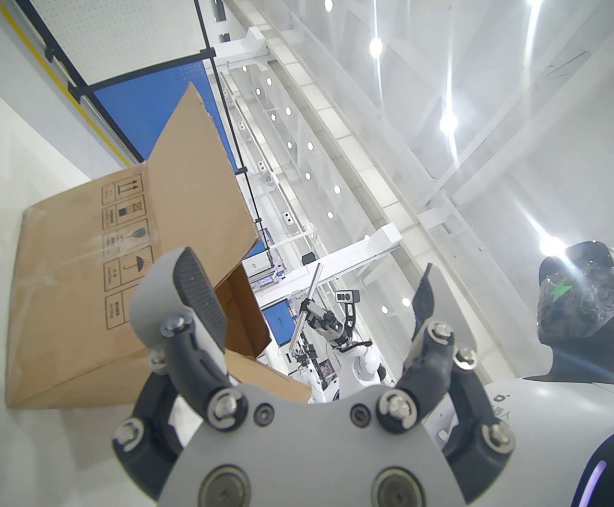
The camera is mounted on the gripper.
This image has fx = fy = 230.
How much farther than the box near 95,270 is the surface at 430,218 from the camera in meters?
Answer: 6.72
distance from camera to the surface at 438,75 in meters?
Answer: 5.23
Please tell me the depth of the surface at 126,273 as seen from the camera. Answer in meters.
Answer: 0.21
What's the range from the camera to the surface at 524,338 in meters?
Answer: 5.66
